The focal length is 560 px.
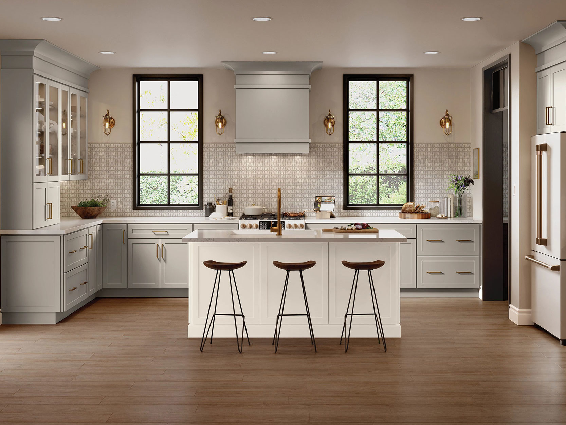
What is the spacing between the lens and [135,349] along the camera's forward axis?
4.74 metres

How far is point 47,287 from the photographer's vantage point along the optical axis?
556 cm

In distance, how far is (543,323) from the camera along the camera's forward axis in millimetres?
5121

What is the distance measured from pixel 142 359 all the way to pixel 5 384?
0.97 m

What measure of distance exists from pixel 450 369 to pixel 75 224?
13.6 feet

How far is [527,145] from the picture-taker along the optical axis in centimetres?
543

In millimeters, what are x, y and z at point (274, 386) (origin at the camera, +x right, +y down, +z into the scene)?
(-55, 1191, 3871)

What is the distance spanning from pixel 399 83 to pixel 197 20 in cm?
329

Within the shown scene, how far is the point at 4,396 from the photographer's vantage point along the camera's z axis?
12.2 ft

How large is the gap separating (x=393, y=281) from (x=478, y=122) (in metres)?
2.95

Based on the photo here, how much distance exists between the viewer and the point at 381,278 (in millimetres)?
4938

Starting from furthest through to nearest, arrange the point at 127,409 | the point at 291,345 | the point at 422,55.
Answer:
the point at 422,55 → the point at 291,345 → the point at 127,409

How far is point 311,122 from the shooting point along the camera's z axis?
7196 mm

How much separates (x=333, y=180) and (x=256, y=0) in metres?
3.33

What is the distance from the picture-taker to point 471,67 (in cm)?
708

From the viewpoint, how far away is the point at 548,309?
5024 mm

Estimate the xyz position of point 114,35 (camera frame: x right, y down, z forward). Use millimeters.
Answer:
(-1586, -1672, 5359)

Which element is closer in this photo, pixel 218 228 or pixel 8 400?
pixel 8 400

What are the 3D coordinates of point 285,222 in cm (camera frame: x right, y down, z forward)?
(3, 12, 648)

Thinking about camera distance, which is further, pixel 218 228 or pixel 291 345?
pixel 218 228

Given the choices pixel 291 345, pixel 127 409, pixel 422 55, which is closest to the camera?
pixel 127 409

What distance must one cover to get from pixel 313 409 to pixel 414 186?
4333 millimetres

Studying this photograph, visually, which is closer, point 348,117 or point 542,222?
point 542,222
